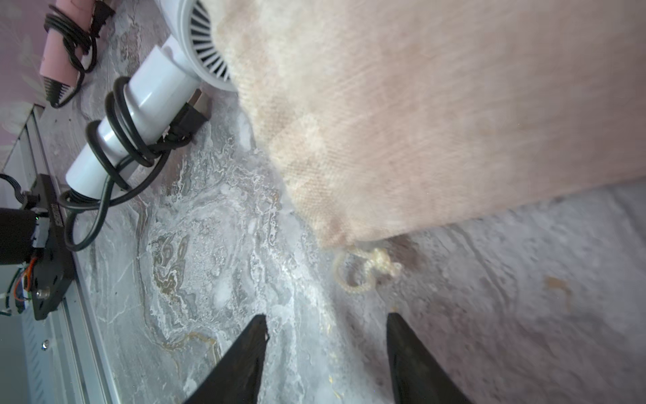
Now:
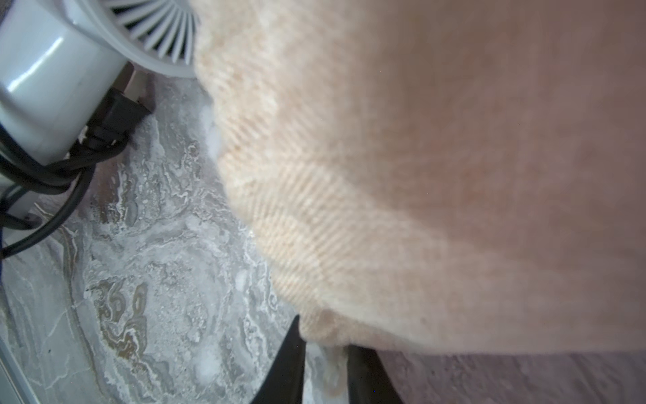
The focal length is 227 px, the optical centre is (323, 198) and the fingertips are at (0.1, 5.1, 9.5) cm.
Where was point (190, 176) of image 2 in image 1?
[227, 157]
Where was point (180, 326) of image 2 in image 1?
[207, 264]
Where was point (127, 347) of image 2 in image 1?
[169, 285]
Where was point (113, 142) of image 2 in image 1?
[183, 137]
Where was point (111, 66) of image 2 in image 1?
[190, 87]
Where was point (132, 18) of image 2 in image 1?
[205, 55]
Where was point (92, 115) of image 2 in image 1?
[174, 119]
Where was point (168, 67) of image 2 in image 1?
[221, 84]
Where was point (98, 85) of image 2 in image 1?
[181, 98]
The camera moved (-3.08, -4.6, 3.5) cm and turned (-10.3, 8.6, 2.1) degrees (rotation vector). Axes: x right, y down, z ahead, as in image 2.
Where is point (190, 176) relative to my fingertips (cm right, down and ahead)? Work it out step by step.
In image 1: (227, 157)
Lens distortion: small
Corrected for the turn = (227, 157) rotated by (10.3, -8.6, -2.1) degrees = (175, 112)
Shift in y = 112 - 176 = -64 px
Pixels from centre = 112 - 198 = -86 px
Depth = (focal length * move down - pixels from centre * move ahead) / shift = (227 * (-4.6) - (-86) * 3.5) / (-64) = (-1044.2 - (-301)) / (-64) = -743.2 / (-64) = 11.6 cm
Right of the camera = (x - centre x) * depth / focal length = (190 - 323) * 11.6 / 227 = -6.8 cm
Down from the camera = (y - centre y) * depth / focal length = (176 - 198) * 11.6 / 227 = -1.1 cm
From the fingertips = (right, down, depth) - fingertips = (-6.8, -1.1, 11.6) - (0.1, 5.1, 9.5) = (-6.9, -6.2, 2.1) cm
Would closing now pinch that exact spot? no
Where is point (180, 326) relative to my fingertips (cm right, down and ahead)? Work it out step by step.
In image 1: (207, 264)
Lens distortion: small
Corrected for the turn = (207, 264) rotated by (10.3, -8.6, -2.1) degrees = (168, 230)
Shift in y = 230 - 326 = -96 px
Pixels from centre = 230 - 198 = 32 px
Depth = (focal length * move down - pixels from centre * move ahead) / shift = (227 * (-4.6) - 32 * 3.5) / (-96) = (-1044.2 - 112) / (-96) = -1156.2 / (-96) = 12.0 cm
Right of the camera ~ -7.6 cm
Down from the camera ~ 6.3 cm
From the fingertips = (right, down, depth) - fingertips = (-7.6, 6.3, 12.0) - (0.1, 5.1, 9.5) = (-7.7, 1.2, 2.5) cm
Would closing now pinch that exact spot? no
